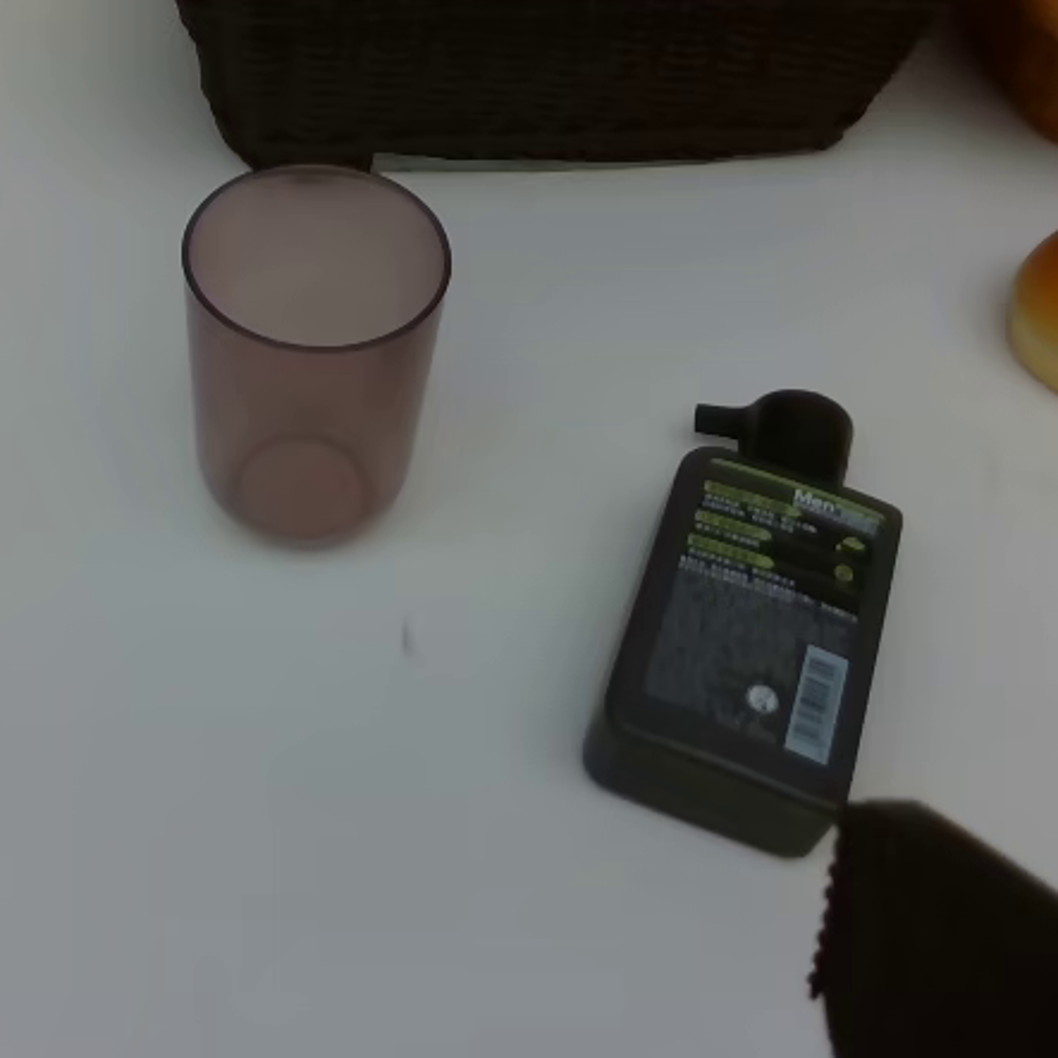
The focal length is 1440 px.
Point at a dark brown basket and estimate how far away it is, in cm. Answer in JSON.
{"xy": [533, 65], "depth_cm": 48.6}
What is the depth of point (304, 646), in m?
0.419
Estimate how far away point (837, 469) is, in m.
0.433
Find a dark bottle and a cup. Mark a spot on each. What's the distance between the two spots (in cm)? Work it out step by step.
Dark bottle: pixel (755, 626), depth: about 38.9 cm
Cup: pixel (314, 352), depth: about 35.3 cm
Offset in the image plane: about 13.7 cm
Depth offset = 38.9 - 35.3 = 3.6 cm
Total distance = sqrt(offset in the image plane^2 + depth offset^2) = sqrt(13.7^2 + 3.6^2) = 14.2 cm
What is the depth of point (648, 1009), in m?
0.366
